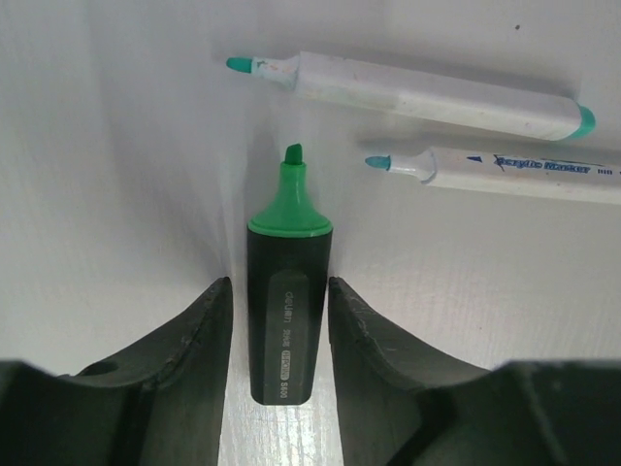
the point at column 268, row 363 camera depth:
14.9cm.
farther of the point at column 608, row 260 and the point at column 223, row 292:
The point at column 608, row 260.
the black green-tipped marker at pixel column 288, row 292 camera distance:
13.6cm.
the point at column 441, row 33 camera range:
12.5cm.
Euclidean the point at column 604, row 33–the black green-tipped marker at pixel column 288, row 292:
12.4cm.
